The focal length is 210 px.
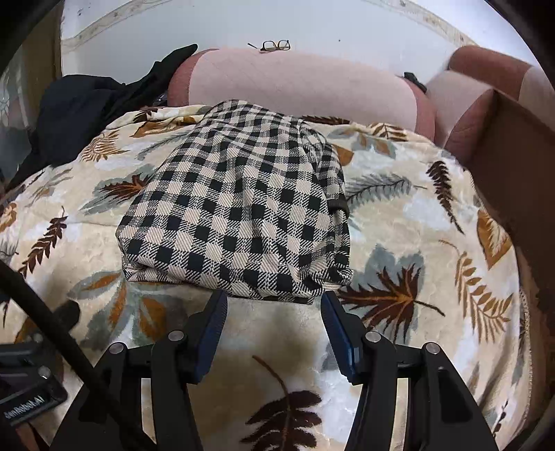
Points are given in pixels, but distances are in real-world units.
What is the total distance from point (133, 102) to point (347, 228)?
63.6 cm

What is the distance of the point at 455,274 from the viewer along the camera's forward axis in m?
0.198

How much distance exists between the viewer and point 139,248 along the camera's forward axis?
0.145 m

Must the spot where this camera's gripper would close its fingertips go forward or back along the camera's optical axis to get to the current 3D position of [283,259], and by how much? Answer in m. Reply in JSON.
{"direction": "forward", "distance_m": 0.037}

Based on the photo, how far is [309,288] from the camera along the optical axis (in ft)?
0.528

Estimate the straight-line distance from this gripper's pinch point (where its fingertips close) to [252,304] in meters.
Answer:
0.055

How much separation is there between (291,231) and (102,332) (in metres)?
0.204

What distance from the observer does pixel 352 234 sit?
0.242 m

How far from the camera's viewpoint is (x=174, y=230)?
0.532 ft

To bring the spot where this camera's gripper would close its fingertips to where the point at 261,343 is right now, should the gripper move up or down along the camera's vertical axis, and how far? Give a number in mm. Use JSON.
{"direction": "down", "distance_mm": 45}

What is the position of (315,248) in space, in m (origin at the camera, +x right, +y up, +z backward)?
(0.037, -0.008, -0.188)

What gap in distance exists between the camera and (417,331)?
16.0cm

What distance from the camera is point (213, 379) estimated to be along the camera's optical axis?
0.131 meters

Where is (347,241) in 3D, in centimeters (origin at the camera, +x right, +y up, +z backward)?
(6.8, -0.2, -19.1)

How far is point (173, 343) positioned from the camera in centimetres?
6.9

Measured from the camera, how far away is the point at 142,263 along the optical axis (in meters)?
0.145

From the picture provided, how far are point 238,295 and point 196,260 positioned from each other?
0.044m

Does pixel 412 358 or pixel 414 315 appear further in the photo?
pixel 414 315

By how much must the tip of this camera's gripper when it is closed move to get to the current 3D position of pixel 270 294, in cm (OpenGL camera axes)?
(-0.4, -0.6, -3.3)

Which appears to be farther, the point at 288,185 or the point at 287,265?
the point at 288,185

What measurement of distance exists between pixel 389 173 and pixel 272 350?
0.356 meters

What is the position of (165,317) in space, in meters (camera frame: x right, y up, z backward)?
(-0.093, -0.067, -0.160)

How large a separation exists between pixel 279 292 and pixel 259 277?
1.9 centimetres

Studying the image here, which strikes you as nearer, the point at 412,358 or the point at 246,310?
the point at 412,358

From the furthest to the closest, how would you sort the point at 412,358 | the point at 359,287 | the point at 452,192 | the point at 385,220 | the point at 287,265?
the point at 452,192 → the point at 385,220 → the point at 359,287 → the point at 287,265 → the point at 412,358

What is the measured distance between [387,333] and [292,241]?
0.124 meters

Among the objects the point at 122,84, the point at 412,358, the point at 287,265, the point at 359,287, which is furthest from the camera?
the point at 122,84
